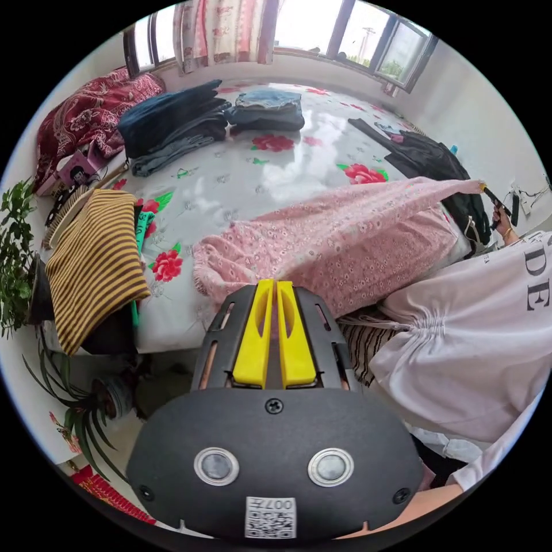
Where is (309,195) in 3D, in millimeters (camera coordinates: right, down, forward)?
(96, -274, 474)

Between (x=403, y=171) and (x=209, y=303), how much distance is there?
1092 millimetres

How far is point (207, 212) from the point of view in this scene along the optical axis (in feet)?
1.392

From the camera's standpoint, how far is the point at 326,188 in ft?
1.608

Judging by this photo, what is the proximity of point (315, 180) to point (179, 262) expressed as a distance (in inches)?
20.01

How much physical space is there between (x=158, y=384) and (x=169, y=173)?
48.27 inches

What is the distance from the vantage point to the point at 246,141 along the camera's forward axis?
1.759ft

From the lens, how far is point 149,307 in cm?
33.6

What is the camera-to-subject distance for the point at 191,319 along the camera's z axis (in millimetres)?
345

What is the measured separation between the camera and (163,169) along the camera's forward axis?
0.465 m

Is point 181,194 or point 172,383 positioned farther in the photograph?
point 172,383

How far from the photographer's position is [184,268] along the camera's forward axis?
0.375m

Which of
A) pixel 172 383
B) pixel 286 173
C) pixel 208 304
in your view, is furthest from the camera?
pixel 172 383

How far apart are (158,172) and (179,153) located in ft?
0.388

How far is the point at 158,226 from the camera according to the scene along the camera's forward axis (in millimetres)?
400

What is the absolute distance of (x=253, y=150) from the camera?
1.698ft

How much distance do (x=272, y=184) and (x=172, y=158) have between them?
0.466 m

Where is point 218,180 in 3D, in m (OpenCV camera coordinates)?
(-0.204, -0.333, 0.460)

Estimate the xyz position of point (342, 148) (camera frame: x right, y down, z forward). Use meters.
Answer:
(0.305, -0.630, 0.582)

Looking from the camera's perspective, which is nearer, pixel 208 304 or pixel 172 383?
pixel 208 304

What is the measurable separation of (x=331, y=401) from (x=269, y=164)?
0.648m

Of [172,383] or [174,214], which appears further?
[172,383]

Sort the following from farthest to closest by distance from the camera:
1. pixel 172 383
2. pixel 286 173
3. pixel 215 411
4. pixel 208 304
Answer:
pixel 172 383 > pixel 286 173 > pixel 208 304 > pixel 215 411
